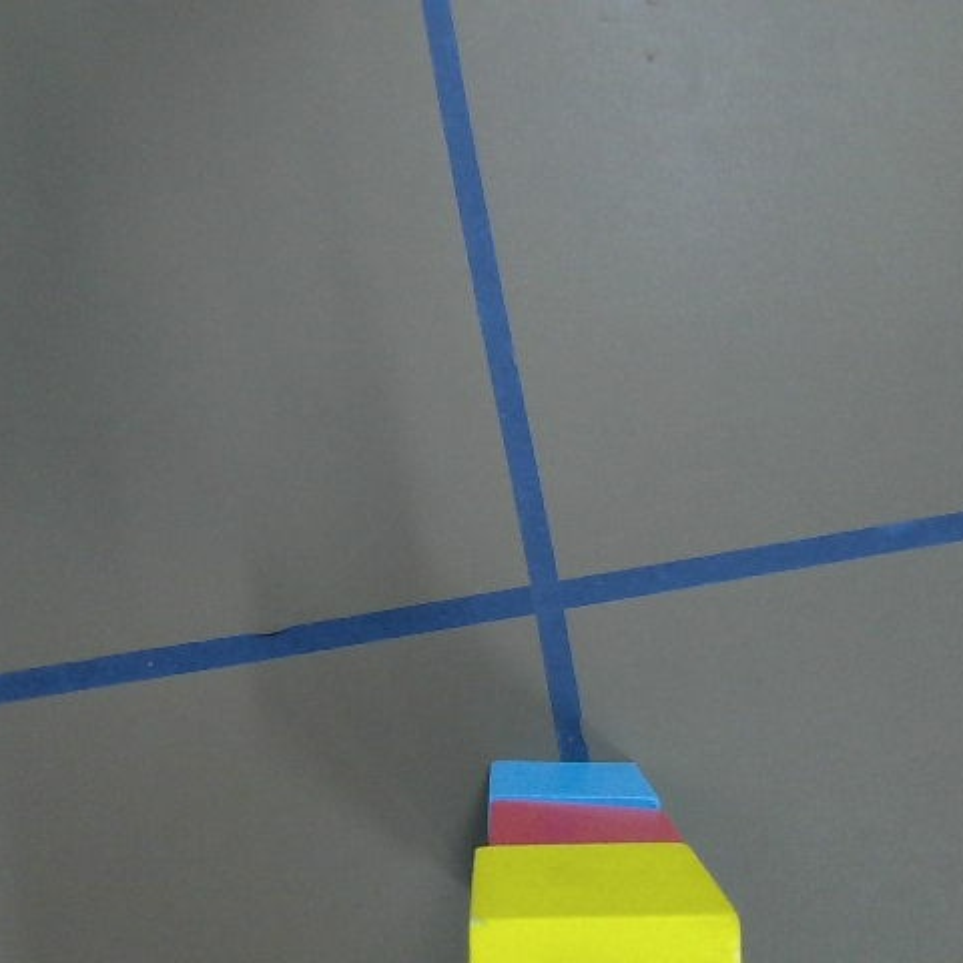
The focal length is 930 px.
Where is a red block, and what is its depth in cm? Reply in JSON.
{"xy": [516, 823], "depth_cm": 25.2}
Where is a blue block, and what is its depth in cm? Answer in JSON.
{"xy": [588, 783], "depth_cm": 28.9}
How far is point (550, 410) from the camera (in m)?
0.325
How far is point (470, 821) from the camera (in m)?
0.315
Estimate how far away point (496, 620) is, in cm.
31.9
